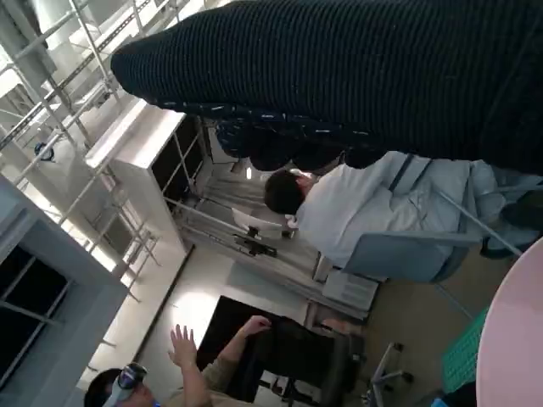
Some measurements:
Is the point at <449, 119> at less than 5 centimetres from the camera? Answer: No.
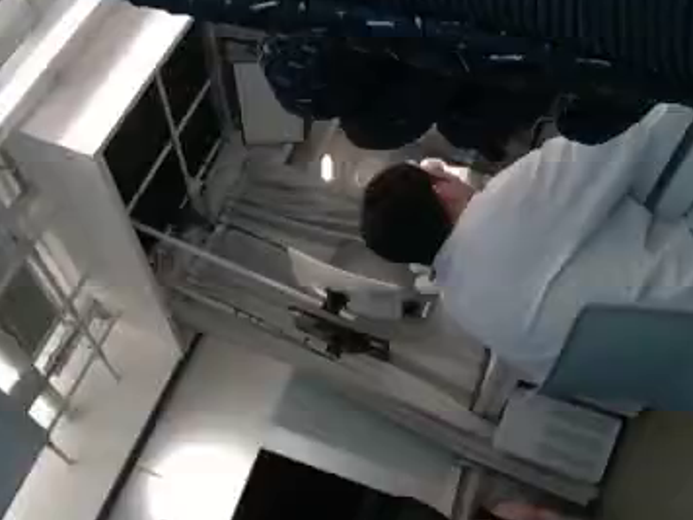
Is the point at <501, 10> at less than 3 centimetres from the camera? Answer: No.
